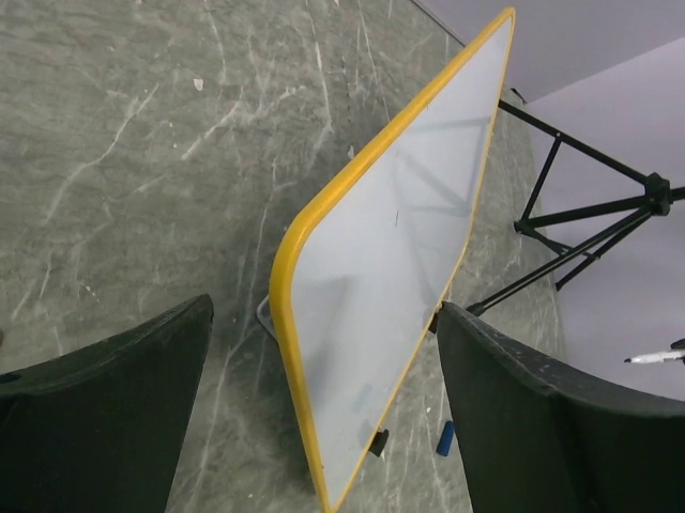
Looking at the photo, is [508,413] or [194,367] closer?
[508,413]

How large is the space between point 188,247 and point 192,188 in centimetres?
4.5

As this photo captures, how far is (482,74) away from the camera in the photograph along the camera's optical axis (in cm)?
30.3

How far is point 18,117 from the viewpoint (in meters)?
0.241

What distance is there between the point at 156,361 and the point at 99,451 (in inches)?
1.06

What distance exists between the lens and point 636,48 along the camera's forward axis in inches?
31.51

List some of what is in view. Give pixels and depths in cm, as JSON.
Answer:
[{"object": "whiteboard", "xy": [396, 278], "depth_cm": 26.9}]

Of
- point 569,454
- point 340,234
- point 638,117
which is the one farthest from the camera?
point 638,117

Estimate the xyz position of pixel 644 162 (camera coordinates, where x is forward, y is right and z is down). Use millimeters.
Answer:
(797, 585, -186)

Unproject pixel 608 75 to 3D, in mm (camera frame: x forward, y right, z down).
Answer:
(855, 552, -380)

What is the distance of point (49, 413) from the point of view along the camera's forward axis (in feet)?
0.217

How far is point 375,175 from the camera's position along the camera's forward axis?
7.07 inches

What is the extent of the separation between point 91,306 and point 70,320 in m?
0.014

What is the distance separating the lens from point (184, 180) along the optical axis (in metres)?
0.308

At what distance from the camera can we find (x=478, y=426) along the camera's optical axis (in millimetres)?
107

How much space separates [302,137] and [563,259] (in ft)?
1.290

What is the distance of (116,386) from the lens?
0.282 ft

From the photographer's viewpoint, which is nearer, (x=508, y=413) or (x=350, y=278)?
(x=508, y=413)
